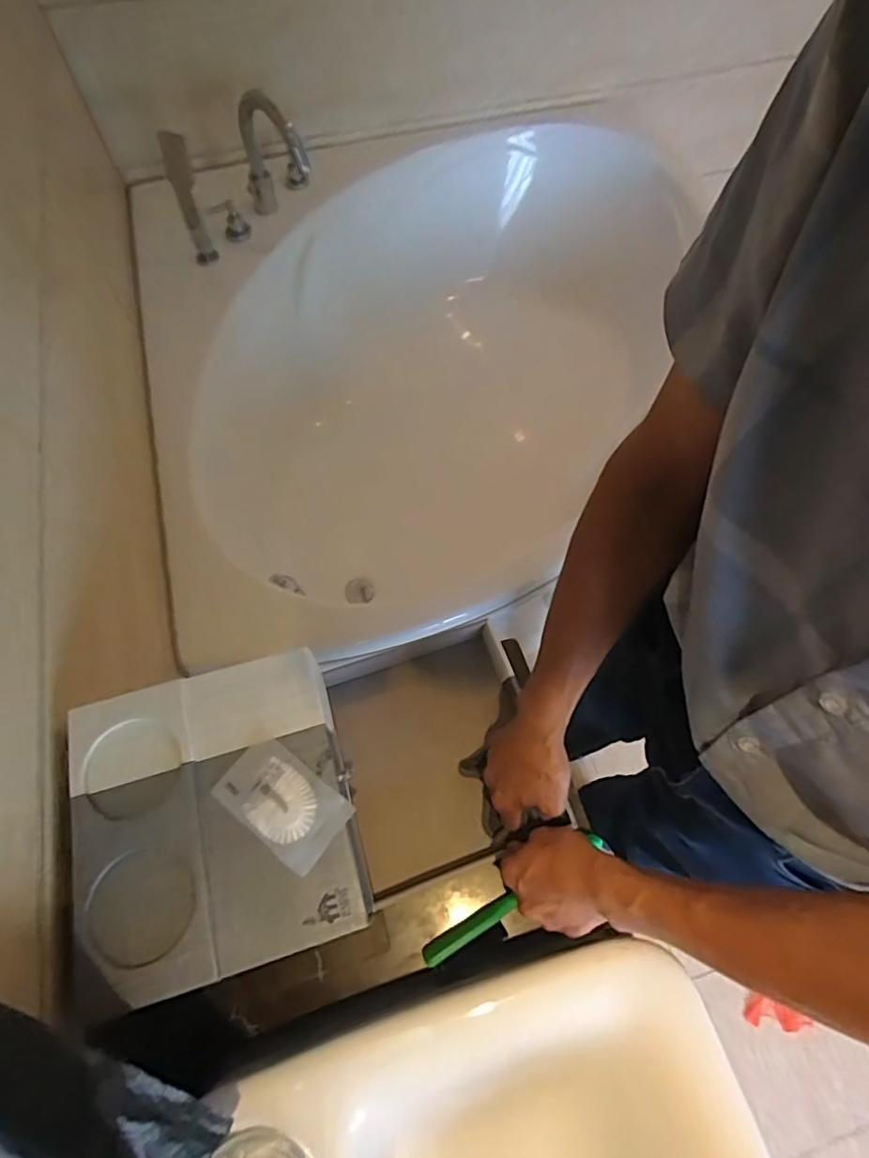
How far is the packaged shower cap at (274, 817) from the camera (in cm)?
49.1
